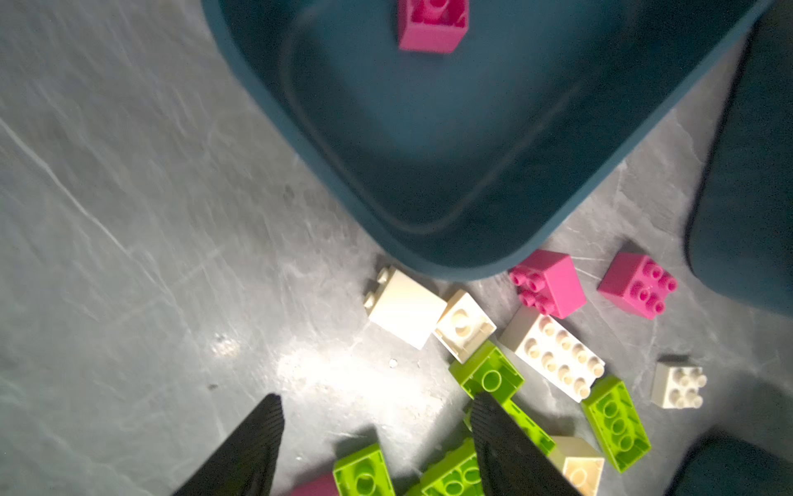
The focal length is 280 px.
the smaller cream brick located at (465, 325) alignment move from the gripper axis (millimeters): 55 right and 34 down
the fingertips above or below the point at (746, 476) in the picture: above
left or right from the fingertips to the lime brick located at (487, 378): right
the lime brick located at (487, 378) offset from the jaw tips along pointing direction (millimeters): 62
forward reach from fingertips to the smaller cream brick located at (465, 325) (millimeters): 78
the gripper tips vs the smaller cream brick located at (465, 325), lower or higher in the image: lower
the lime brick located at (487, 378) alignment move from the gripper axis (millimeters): 69 right and 61 down
